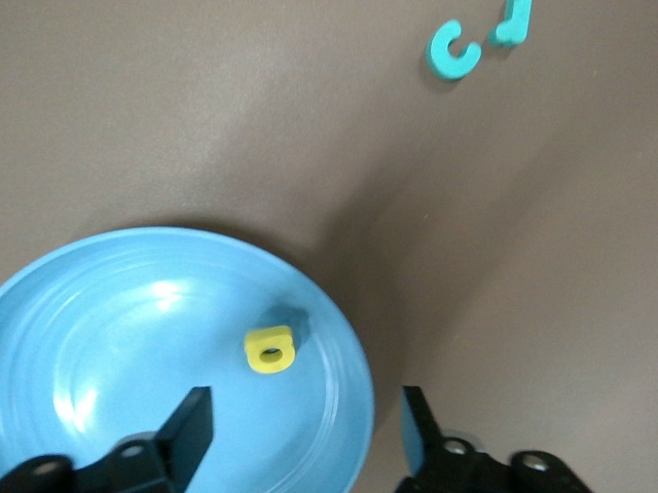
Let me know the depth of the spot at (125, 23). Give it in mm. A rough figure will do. 179mm.
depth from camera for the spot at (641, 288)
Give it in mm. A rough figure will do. 238mm.
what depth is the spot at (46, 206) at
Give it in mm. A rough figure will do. 192mm.
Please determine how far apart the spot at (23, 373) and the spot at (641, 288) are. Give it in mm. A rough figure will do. 344mm.
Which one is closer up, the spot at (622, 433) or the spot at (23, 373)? The spot at (23, 373).
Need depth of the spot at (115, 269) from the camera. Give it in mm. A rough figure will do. 189mm.
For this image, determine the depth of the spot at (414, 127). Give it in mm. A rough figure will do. 203mm.
